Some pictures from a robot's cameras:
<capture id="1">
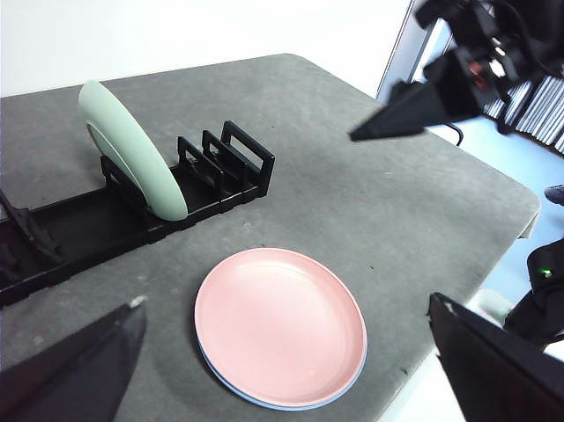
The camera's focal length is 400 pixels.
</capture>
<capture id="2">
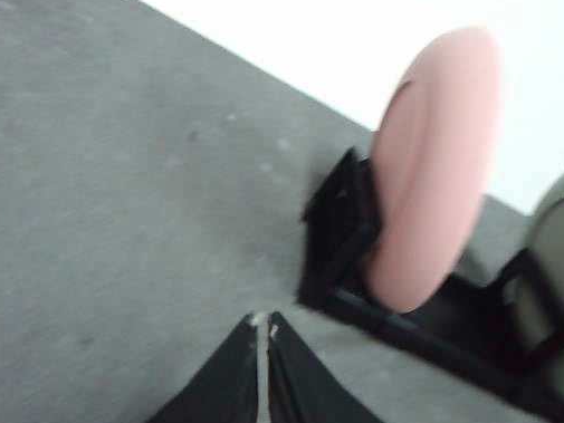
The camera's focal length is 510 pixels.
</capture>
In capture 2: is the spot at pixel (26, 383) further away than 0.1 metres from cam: yes
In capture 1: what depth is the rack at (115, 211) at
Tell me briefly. Looks like 0.560 metres.
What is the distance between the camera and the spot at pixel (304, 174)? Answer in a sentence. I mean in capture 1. That's 0.747 metres.
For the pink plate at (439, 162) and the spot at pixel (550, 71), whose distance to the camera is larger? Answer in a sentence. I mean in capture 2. It's the spot at pixel (550, 71).
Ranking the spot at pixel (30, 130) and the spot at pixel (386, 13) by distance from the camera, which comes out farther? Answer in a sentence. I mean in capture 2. The spot at pixel (386, 13) is the farther one.
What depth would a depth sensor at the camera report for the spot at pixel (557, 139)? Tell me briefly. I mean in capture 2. Maybe 0.757 metres.
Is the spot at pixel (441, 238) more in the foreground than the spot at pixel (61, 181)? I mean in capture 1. no
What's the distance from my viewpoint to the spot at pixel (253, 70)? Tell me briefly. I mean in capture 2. Maybe 0.697 metres.
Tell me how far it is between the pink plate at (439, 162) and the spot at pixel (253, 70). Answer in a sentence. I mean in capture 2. It's about 0.463 metres.
